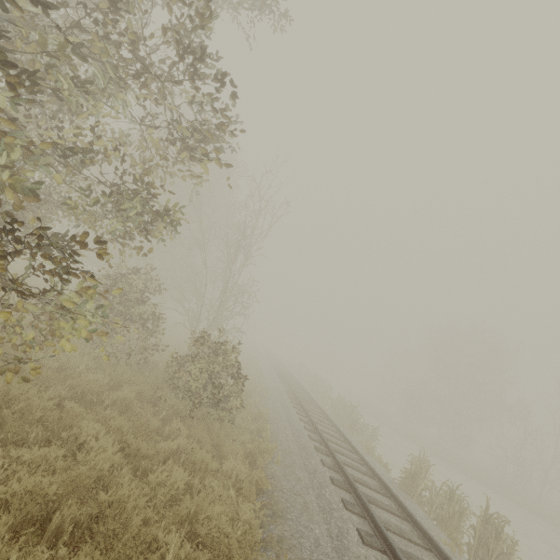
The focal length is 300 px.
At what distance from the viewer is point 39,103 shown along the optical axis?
5.04 meters

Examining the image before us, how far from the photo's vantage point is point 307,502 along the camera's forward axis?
596cm

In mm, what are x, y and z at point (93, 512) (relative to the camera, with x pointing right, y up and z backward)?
(-2197, -2745, -3581)

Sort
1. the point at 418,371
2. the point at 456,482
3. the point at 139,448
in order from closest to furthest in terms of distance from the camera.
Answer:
1. the point at 139,448
2. the point at 456,482
3. the point at 418,371

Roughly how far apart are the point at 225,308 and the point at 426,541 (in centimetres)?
1058

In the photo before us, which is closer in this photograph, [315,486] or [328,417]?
[315,486]

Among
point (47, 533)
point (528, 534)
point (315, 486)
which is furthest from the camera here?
point (528, 534)

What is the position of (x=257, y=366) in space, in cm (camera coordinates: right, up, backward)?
(-180, -710, -2442)

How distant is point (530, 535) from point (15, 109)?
92.3 feet

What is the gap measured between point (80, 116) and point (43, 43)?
951 mm

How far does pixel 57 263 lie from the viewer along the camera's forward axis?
3.54 metres

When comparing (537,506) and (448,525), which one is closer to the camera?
(448,525)

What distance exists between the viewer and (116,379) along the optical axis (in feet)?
24.8

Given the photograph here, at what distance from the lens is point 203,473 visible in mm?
5818

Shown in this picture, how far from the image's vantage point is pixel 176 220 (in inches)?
227

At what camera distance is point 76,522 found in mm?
3524

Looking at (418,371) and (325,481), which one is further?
(418,371)

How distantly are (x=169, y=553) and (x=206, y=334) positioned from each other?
5.36 metres

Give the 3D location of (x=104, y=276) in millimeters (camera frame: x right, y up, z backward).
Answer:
(-5523, 110, -9561)

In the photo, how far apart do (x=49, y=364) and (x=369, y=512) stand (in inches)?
304
